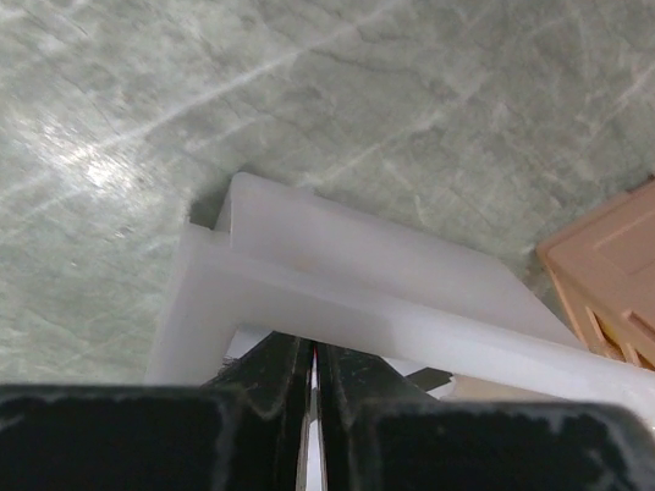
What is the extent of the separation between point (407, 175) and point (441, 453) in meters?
0.131

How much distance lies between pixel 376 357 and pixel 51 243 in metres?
0.112

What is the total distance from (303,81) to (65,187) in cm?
7.8

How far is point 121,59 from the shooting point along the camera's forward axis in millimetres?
128

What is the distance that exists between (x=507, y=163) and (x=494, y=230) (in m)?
0.025

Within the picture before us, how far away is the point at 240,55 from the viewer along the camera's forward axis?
0.436ft

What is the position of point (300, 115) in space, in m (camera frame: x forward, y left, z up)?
(0.144, 0.008, 0.039)

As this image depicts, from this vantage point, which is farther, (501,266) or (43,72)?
(501,266)

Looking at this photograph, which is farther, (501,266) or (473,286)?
(501,266)

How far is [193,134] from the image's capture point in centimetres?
14.1

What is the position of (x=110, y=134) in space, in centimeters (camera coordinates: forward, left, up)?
(13.7, 6.3, 3.2)

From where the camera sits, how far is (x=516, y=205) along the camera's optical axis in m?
0.171

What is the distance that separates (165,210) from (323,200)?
50 millimetres

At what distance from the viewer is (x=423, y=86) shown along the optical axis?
0.146 meters

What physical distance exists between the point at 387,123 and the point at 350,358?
0.081 m

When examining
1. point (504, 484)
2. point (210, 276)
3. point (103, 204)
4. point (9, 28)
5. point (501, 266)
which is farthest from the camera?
point (501, 266)

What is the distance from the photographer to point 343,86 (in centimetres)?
14.2

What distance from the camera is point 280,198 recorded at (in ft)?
0.477

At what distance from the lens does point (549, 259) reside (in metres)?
0.175

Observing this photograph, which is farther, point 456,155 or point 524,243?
point 524,243

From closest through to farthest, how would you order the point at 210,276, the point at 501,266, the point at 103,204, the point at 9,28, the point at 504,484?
the point at 504,484 → the point at 210,276 → the point at 9,28 → the point at 103,204 → the point at 501,266

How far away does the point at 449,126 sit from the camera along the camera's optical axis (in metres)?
0.153

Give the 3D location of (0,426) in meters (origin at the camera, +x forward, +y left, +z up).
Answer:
(0.035, 0.024, -0.013)
